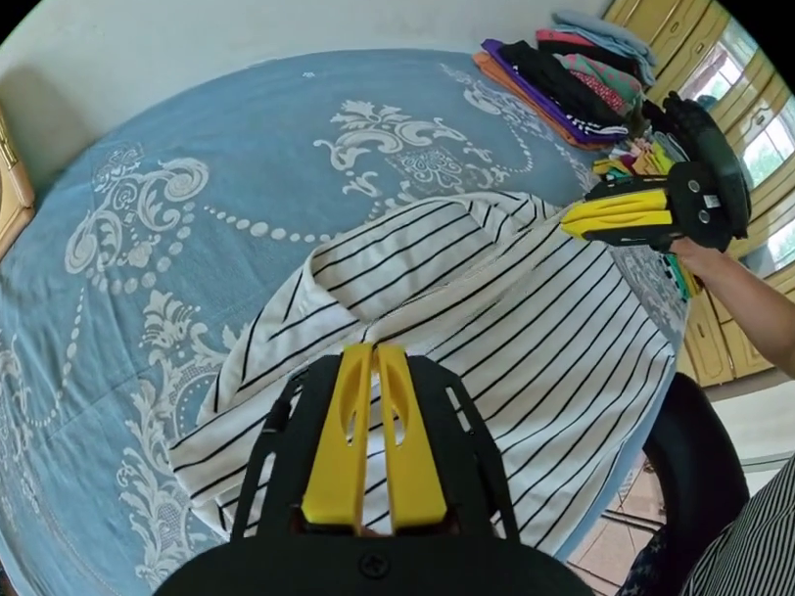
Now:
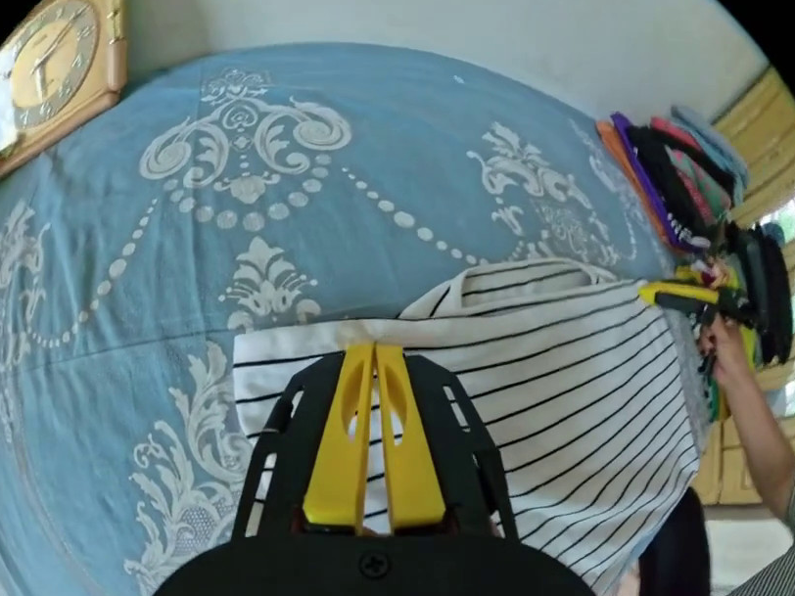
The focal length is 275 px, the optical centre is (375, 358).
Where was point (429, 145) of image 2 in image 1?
[278, 156]
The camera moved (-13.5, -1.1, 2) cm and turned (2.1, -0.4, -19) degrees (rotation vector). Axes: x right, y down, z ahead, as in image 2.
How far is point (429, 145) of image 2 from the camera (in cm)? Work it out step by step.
Match in image 1: (278, 156)
Lens distortion: too large to triangulate
Estimated depth ≈ 37.7 cm
